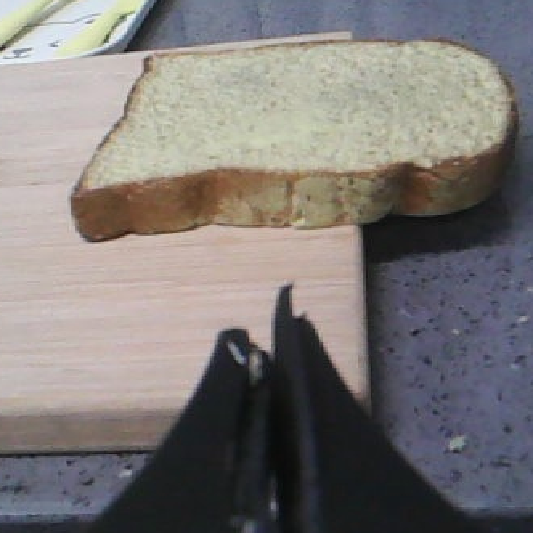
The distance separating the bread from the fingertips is 15 cm.
